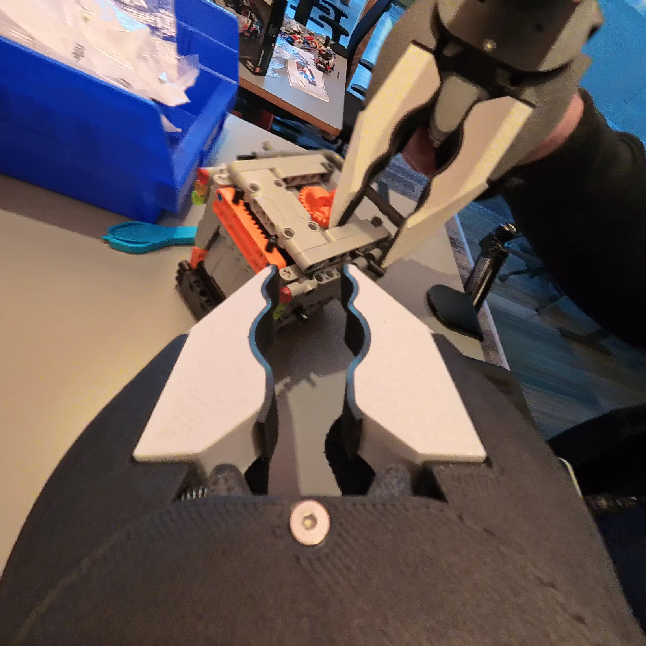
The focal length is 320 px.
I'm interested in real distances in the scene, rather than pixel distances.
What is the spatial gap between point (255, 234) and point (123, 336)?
113mm

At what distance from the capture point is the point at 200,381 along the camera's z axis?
0.257 feet

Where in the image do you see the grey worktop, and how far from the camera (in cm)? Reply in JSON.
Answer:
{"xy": [36, 333], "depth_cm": 17.4}

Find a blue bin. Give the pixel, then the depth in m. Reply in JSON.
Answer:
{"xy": [56, 88], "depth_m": 0.155}

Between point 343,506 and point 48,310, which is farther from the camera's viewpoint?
point 48,310

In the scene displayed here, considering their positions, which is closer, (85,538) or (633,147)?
(85,538)

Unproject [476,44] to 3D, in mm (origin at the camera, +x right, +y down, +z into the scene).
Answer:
(73, -135, 147)

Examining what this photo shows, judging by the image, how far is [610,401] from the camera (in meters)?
2.326

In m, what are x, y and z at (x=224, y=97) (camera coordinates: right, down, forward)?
(-0.097, -0.221, 0.293)

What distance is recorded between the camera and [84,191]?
0.215m

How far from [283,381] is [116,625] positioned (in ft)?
0.613

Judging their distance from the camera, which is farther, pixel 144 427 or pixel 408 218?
pixel 408 218

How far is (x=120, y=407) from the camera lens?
0.072 m

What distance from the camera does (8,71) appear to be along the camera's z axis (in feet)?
0.489

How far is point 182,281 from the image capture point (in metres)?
0.214

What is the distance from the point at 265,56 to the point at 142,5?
4.001 ft

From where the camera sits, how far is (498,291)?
8.181 ft

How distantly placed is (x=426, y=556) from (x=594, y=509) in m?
0.296

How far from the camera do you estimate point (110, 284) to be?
0.677ft
